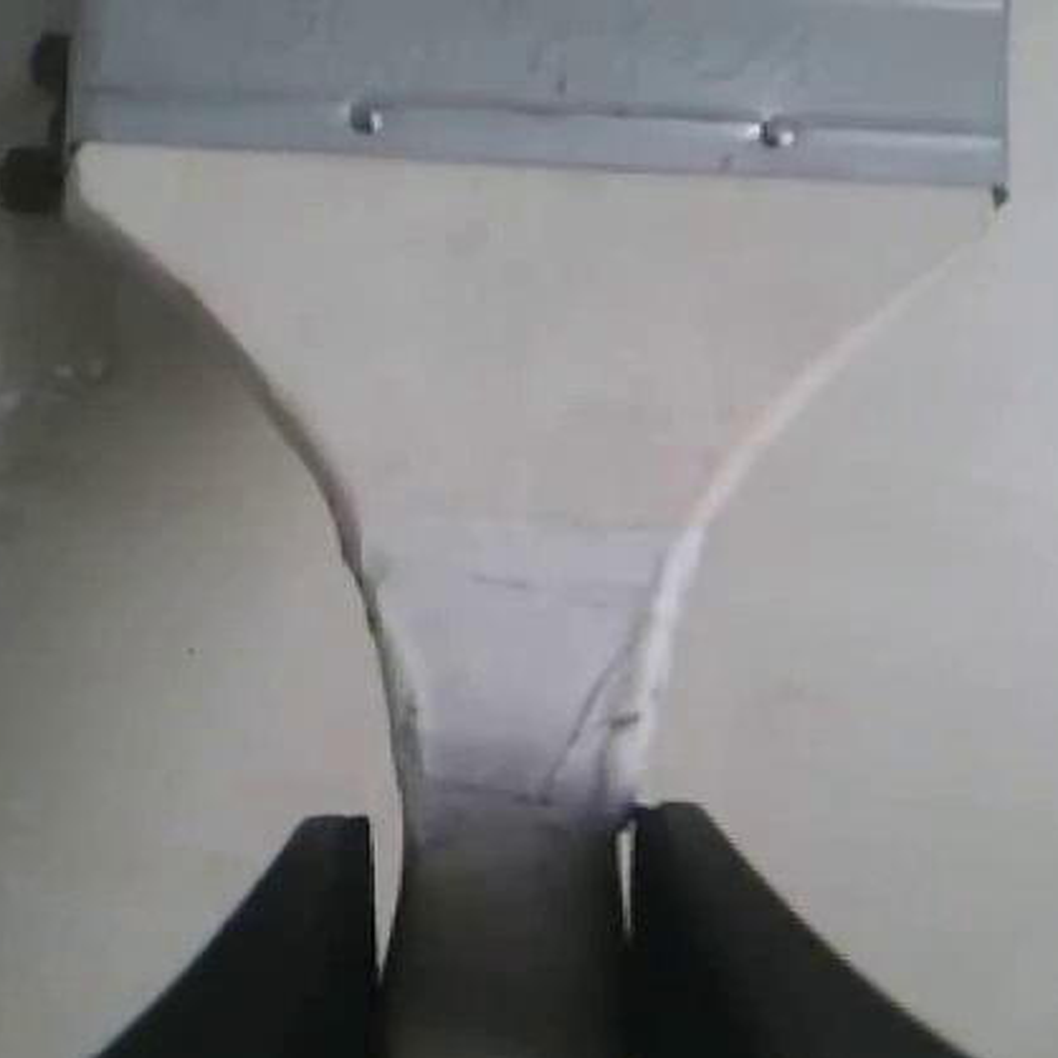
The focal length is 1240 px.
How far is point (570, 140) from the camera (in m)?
0.11
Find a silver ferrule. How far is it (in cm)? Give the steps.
Position in the image: (537, 89)
Opposite edges: (74, 94), (1006, 94)
Size in pixels = 1006 - 74 = 932 px
Actual size ≈ 7.9 cm
Depth = focal length * actual size / size in pixels = 1240 * 7.9 / 932 = 10.5 cm
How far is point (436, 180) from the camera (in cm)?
10.7
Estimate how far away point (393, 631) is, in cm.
10.8
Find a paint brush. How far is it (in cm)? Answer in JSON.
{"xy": [525, 429], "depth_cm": 10.8}
